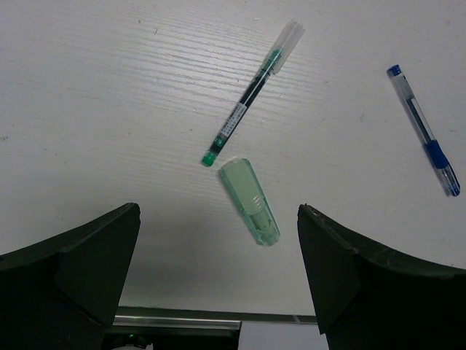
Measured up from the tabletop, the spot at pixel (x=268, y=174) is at 0.0 centimeters.
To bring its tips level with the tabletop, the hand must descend 10.2 centimeters.
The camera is 24.5 centimeters above the tabletop.
